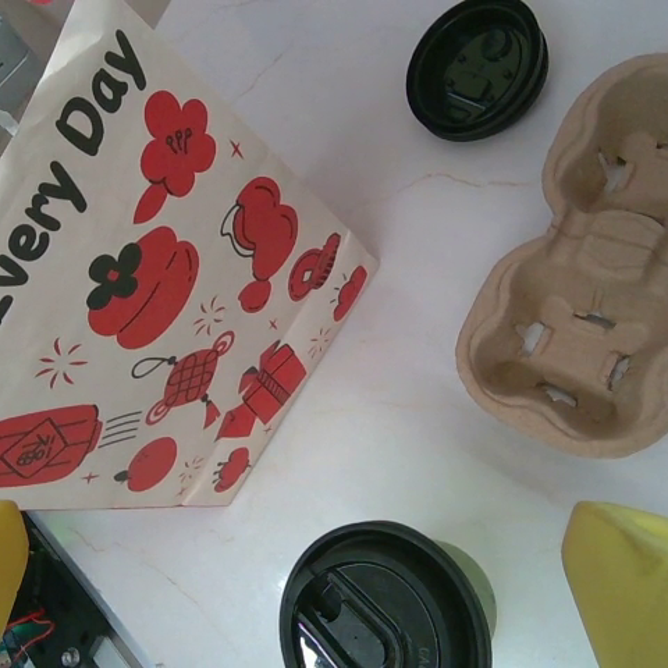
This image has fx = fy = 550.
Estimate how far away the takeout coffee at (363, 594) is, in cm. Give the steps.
Physical size ≈ 7.7 cm
Edge pixels: (284, 594), (476, 594)
Size in the image = 476 - 284 = 192 px
Depth = focal length * physical size / size in the image = 550 * 7.7 / 192 = 22.1 cm
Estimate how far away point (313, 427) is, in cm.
38.6
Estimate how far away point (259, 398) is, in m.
0.36
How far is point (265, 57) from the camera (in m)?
0.51
